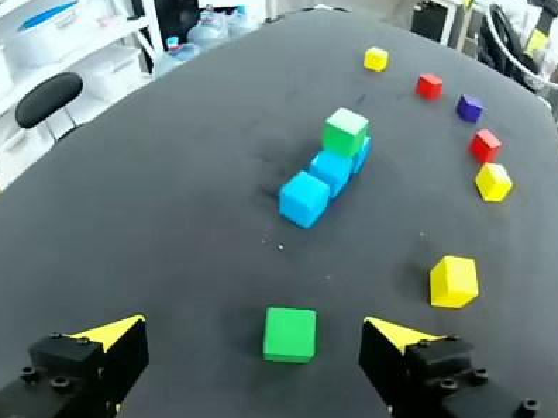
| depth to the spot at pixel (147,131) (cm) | 33.0 |
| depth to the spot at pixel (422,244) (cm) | 24.4 |
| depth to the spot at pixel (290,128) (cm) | 33.5 |
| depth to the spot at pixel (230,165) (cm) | 29.5 |
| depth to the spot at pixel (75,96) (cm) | 90.5 |
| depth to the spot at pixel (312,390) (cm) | 17.0 |
